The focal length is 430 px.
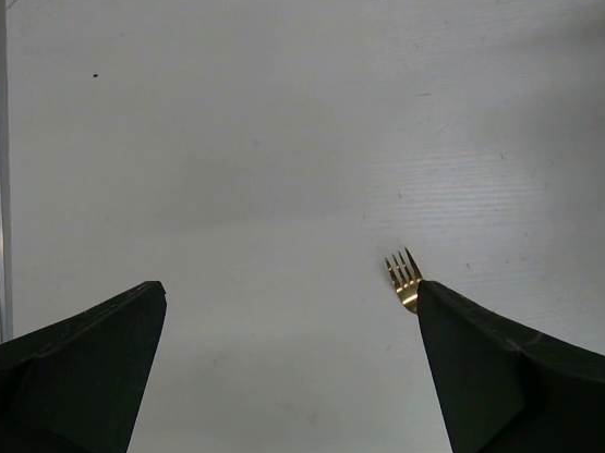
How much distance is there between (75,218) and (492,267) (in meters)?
0.372

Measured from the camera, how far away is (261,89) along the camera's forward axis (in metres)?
0.384

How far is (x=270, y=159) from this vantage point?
37.6cm

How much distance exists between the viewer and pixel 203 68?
0.394 meters

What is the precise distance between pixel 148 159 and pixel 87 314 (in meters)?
0.308

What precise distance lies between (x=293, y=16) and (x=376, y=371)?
1.039ft

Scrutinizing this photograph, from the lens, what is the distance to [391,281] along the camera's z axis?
35.0 centimetres

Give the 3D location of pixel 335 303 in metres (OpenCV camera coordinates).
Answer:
(0.027, 0.064, 0.355)

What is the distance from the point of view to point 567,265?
0.332m

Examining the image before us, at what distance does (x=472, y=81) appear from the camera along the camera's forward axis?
0.357 meters

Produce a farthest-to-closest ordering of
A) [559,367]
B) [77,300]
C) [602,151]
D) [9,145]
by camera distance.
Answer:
[9,145]
[77,300]
[602,151]
[559,367]

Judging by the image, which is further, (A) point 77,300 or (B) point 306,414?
(A) point 77,300

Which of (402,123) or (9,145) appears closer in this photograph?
(402,123)

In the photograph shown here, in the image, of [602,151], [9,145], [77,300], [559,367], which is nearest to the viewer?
[559,367]

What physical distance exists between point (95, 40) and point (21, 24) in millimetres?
84

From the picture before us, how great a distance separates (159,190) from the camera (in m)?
0.389

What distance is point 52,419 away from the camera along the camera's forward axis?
8.4 centimetres

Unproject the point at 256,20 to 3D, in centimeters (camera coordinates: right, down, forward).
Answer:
(-4.1, -18.6, 39.1)

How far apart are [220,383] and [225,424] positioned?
0.034m

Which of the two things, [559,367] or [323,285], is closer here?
[559,367]

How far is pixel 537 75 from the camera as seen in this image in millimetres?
350

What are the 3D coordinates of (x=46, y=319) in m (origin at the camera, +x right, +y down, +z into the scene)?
(-0.240, 0.087, 0.393)

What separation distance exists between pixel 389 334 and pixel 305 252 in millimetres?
98
